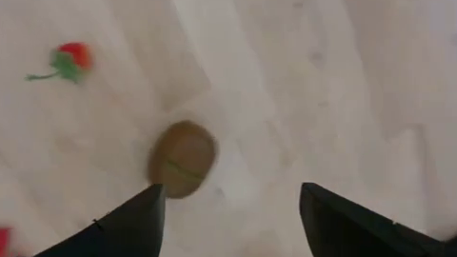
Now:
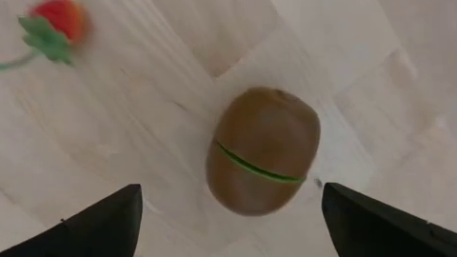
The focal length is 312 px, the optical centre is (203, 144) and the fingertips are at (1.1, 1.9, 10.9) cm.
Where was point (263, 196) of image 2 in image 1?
[179, 187]
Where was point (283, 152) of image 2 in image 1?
[193, 161]
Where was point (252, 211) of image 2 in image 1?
[170, 195]
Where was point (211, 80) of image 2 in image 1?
[162, 113]
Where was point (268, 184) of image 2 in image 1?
[180, 179]
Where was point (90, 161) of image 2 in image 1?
[72, 147]
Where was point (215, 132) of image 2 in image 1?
[157, 144]
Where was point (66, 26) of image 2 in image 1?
[80, 60]
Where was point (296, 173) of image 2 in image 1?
[201, 176]
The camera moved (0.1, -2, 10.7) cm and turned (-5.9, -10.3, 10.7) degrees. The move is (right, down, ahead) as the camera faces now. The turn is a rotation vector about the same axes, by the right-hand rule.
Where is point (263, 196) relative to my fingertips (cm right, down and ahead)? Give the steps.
In image 1: (179, 187)
Lens distortion: small
Corrected for the turn = (179, 187) rotated by (5.9, 10.3, -10.7) degrees = (240, 153)
Shift in y = 153 - 196 = -43 px
Pixels from centre = 153 - 144 = 9 px
Depth = (focal length * move down - pixels from centre * move ahead) / shift = (312 * (-2) - 9 * 10.7) / (-43) = (-624 - 96.3) / (-43) = -720.3 / (-43) = 16.8 cm
Right of the camera = (x - centre x) * depth / focal length = (263 - 203) * 16.8 / 312 = 3.2 cm
Down from the camera = (y - centre y) * depth / focal length = (196 - 144) * 16.8 / 312 = 2.8 cm
From the fingertips = (right, down, depth) - fingertips = (3.2, 2.8, 16.8) - (1.1, 1.9, 10.9) = (2.1, 0.9, 5.9) cm
Between the fingers? no
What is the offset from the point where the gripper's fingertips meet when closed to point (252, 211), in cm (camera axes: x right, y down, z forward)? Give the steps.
In image 1: (170, 195)
Lens distortion: small
Corrected for the turn = (170, 195) rotated by (5.9, 10.3, -10.7) degrees = (233, 162)
Shift in y = 162 - 211 = -49 px
Pixels from centre = 162 - 144 = 18 px
Depth = (focal length * move down - pixels from centre * move ahead) / shift = (312 * (-2) - 18 * 10.7) / (-49) = (-624 - 192.6) / (-49) = -816.6 / (-49) = 16.7 cm
Right of the camera = (x - centre x) * depth / focal length = (252 - 203) * 16.7 / 312 = 2.6 cm
Down from the camera = (y - centre y) * depth / focal length = (211 - 144) * 16.7 / 312 = 3.6 cm
From the fingertips = (right, down, depth) - fingertips = (2.6, 3.6, 16.7) - (1.1, 1.9, 10.9) = (1.5, 1.7, 5.8) cm
Between the fingers? no
